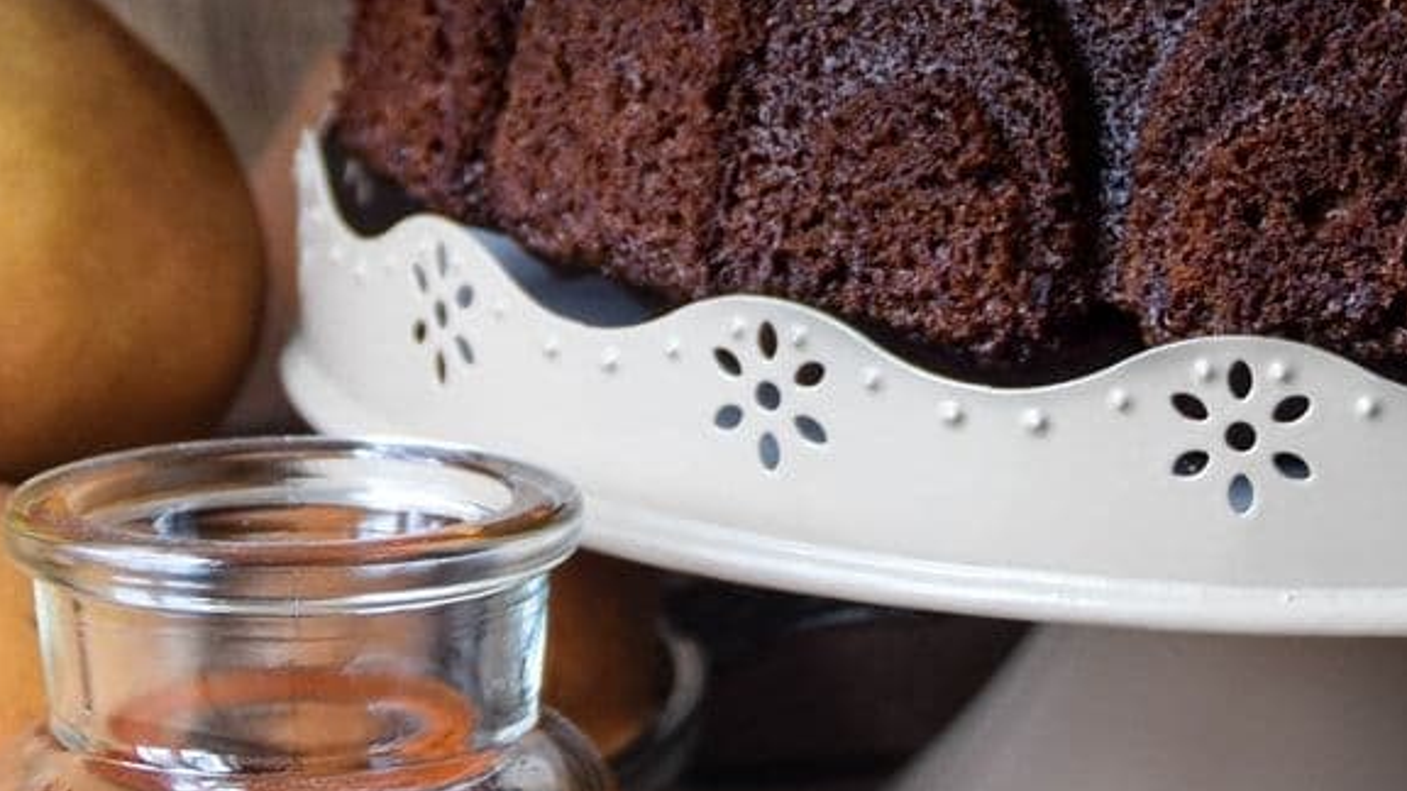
What's the biggest dimension of the jar rim at (294, 523) in millimeters? Tell me briefly.
Answer: 53 mm, roughly.
